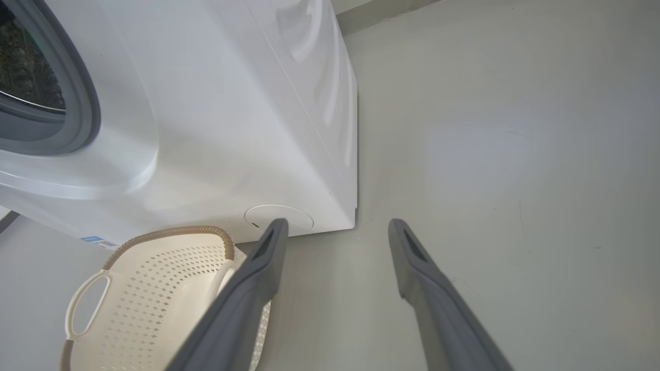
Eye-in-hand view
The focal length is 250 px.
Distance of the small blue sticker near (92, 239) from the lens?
~50 centimeters.
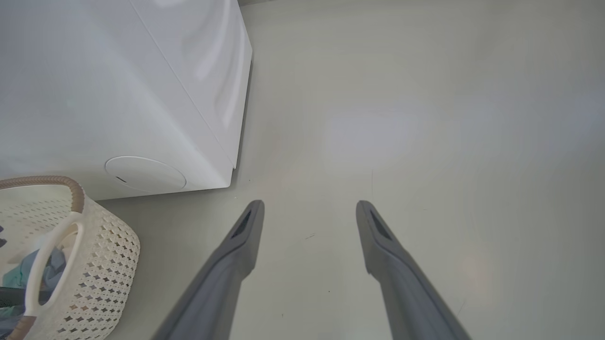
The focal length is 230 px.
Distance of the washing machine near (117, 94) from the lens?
~22 centimeters.
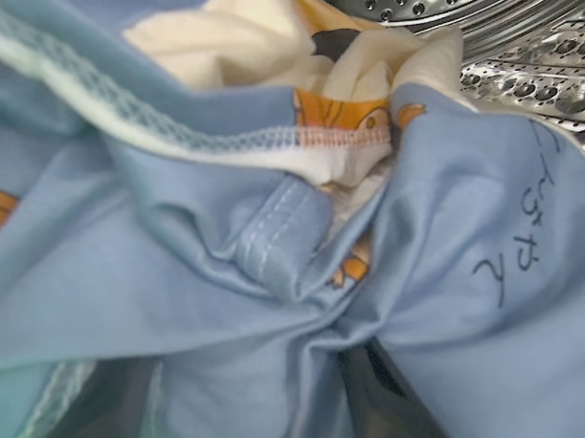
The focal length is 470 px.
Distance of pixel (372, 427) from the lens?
~8 centimeters.
